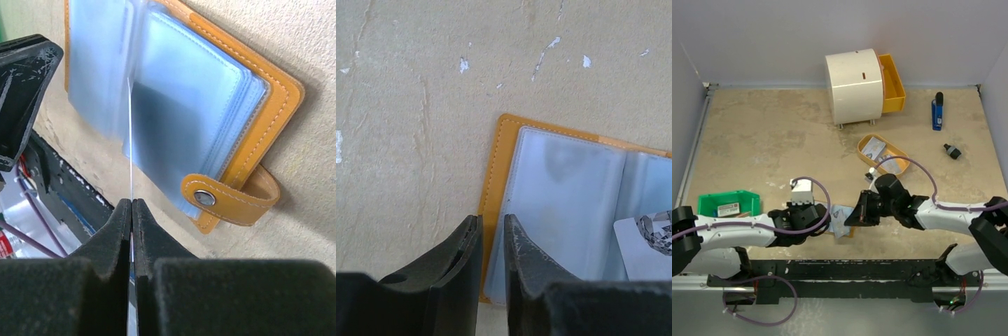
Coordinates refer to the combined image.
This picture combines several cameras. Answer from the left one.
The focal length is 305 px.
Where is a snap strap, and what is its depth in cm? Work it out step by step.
Position in the image: (225, 196)
Edge pixels: (190, 203), (280, 192)
Span in pixels = √((280 − 190)² + (203 − 192)²) = 91 px
Real span ≈ 3.7 cm
Depth = focal length × real span / span in pixels = 305 × 3.7 / 91 = 12.4 cm
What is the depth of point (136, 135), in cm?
18.5
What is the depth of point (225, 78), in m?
0.118
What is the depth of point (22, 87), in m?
0.190
